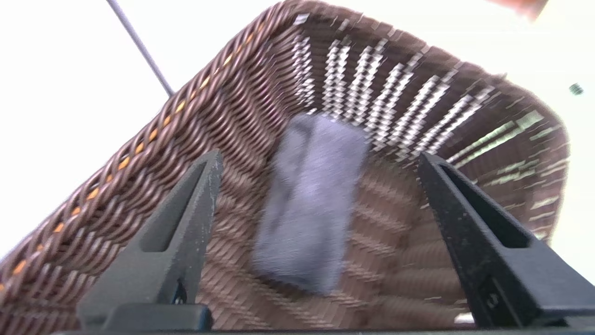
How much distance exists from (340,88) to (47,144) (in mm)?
182

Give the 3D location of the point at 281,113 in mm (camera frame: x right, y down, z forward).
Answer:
(-12, -46, 244)

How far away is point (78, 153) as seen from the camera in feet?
0.448

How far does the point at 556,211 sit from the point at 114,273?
0.178 meters

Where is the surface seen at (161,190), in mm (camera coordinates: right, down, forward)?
(-77, 12, 170)

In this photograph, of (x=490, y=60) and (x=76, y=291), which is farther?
(x=490, y=60)

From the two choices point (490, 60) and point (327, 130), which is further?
point (490, 60)

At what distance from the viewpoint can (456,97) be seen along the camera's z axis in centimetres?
18.8

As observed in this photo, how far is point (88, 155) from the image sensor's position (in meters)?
0.141

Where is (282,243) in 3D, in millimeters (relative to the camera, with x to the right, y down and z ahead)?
(-8, 42, 173)

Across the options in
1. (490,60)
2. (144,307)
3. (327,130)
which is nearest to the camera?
(144,307)

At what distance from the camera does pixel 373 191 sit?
0.775ft

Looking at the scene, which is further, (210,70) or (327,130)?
(327,130)

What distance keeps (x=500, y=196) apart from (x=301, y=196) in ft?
0.363

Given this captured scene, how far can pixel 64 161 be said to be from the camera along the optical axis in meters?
0.133

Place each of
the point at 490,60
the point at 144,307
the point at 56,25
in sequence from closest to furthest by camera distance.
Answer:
the point at 144,307 → the point at 56,25 → the point at 490,60

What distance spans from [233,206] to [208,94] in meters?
0.094

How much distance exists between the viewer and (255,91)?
20.7 centimetres

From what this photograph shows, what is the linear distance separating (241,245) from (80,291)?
0.324 ft

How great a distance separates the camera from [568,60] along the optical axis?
0.983 ft

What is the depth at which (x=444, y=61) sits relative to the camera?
178 mm

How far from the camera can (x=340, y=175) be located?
0.190 m

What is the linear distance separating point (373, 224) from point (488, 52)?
23.5 cm
